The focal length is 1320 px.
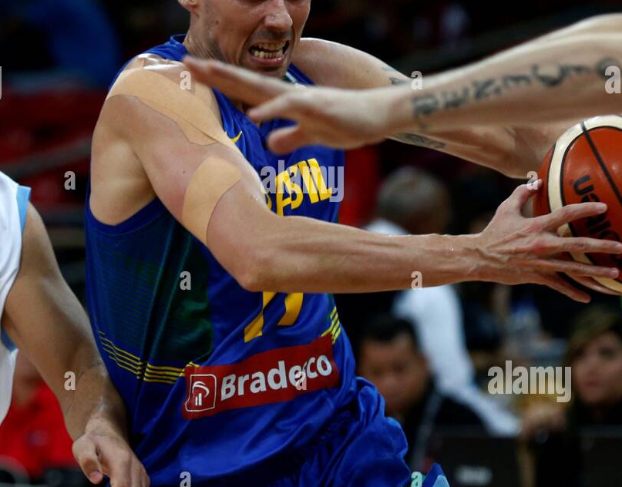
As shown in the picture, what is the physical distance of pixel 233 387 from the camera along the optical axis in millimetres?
3900

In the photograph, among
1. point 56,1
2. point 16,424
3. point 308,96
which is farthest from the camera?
point 56,1

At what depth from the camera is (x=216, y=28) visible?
4.04 meters

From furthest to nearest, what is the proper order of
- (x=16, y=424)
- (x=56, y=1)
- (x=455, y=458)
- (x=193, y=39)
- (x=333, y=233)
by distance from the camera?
1. (x=56, y=1)
2. (x=16, y=424)
3. (x=455, y=458)
4. (x=193, y=39)
5. (x=333, y=233)

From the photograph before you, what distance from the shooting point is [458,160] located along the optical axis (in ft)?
37.6

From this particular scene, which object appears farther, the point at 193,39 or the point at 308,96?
the point at 193,39

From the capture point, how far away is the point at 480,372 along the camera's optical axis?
871 centimetres

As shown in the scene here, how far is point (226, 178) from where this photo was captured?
141 inches

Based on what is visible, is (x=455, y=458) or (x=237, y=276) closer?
(x=237, y=276)

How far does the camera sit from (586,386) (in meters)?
7.19

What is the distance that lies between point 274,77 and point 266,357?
872mm

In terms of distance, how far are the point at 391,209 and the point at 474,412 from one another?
1554 millimetres

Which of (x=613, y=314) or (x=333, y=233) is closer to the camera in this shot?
(x=333, y=233)

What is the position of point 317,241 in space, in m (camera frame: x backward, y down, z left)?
(-3.46, -0.01, -0.02)

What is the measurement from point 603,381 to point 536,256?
4051 mm

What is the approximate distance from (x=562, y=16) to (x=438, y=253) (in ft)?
29.1

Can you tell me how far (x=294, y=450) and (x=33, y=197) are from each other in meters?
7.71

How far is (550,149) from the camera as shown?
378 cm

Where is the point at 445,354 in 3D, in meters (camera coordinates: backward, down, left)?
(-8.09, 0.68, -0.82)

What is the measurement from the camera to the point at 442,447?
6.71 meters

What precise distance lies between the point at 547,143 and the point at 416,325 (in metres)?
3.72

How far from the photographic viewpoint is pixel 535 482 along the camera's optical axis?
23.3ft

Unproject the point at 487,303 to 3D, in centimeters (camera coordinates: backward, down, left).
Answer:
(-988, 45, -132)
